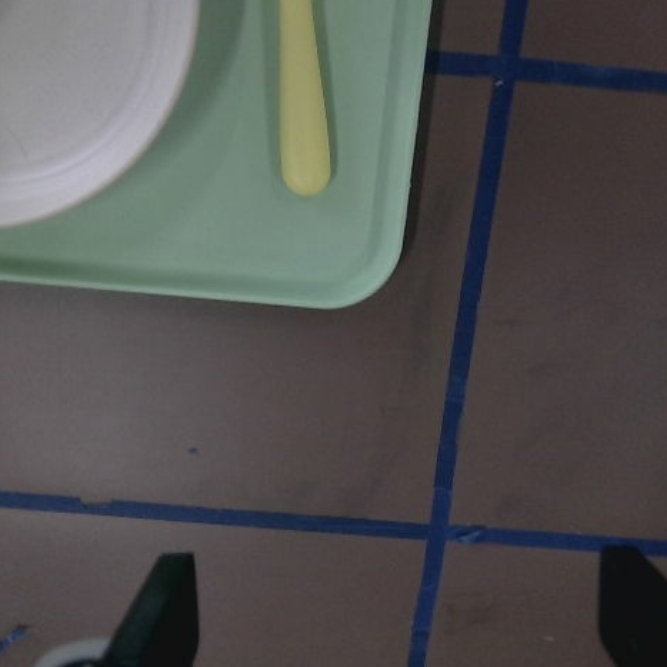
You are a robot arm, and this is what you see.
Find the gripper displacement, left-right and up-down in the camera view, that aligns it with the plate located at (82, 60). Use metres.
0.128 meters left, 0.160 meters up
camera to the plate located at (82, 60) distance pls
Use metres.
0.289 meters
